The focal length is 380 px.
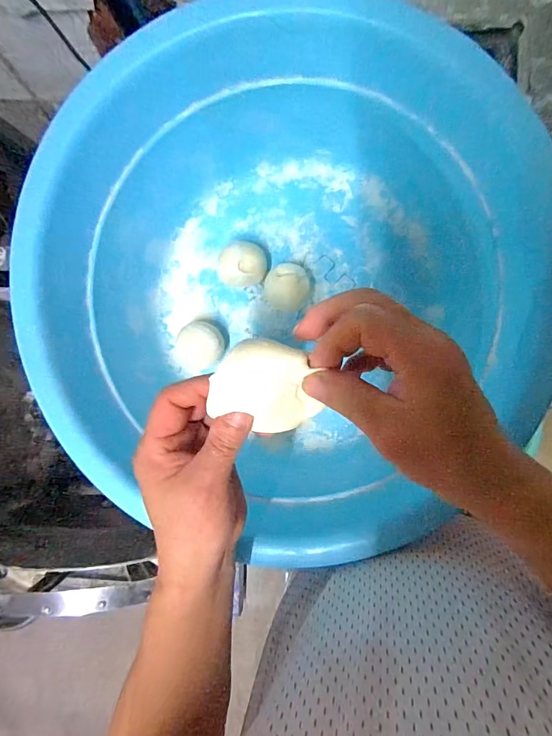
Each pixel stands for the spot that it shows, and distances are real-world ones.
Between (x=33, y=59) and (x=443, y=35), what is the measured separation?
32.04 inches

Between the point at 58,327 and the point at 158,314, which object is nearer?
the point at 58,327

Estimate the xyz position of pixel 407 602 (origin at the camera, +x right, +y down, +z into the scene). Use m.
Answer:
(0.101, 0.178, 0.278)

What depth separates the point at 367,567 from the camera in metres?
0.332

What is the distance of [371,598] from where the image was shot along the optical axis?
0.966 feet

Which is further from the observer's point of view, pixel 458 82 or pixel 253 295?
pixel 253 295

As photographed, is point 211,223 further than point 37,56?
No

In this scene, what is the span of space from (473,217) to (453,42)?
0.473 ft

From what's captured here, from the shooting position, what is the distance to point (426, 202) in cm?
43.3

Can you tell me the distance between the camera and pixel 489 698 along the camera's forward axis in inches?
7.80

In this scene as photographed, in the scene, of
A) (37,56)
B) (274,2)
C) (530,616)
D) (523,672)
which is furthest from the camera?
(37,56)

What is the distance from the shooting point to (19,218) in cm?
37.7

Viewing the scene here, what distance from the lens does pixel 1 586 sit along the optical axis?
4.117 feet

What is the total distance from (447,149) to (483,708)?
1.425 ft

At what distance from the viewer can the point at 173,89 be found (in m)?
0.391

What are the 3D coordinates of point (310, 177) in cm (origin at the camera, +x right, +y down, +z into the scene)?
(4.8, -24.8, 50.2)

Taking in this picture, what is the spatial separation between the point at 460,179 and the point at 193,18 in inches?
11.21

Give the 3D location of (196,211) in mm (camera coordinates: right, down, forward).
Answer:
(-102, -206, 520)

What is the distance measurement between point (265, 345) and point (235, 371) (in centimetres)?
2.6

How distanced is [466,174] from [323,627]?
0.422 m

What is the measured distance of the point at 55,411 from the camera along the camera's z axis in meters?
0.392

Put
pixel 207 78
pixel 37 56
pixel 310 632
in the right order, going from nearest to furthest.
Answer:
pixel 310 632
pixel 207 78
pixel 37 56

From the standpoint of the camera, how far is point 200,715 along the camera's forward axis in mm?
308
